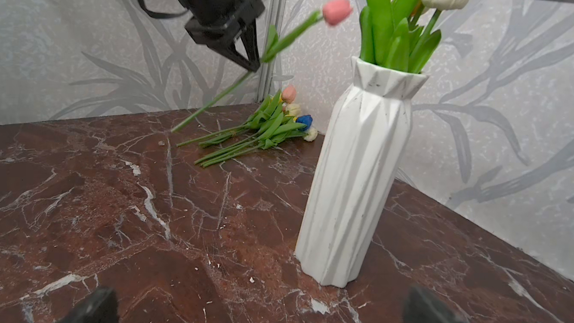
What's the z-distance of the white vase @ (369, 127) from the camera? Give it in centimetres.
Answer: Depth: 27.3 centimetres.
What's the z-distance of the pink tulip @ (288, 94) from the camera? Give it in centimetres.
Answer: Depth: 74.8 centimetres.
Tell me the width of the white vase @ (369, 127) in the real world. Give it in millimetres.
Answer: About 75 millimetres.
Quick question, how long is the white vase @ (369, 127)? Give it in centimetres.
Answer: About 23.5 centimetres, I think.
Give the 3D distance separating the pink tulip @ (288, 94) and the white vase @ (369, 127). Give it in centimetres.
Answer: I get 48.3 centimetres.
